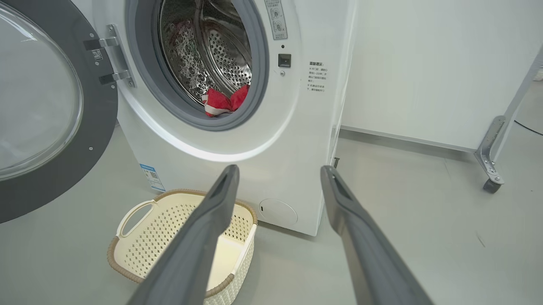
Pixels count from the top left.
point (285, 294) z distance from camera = 448 millimetres
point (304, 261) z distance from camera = 510 millimetres
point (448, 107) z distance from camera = 748 millimetres
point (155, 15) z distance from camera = 433 millimetres
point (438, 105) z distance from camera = 756 millimetres
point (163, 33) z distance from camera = 486 millimetres
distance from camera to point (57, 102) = 362 millimetres
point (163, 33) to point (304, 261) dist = 652 millimetres
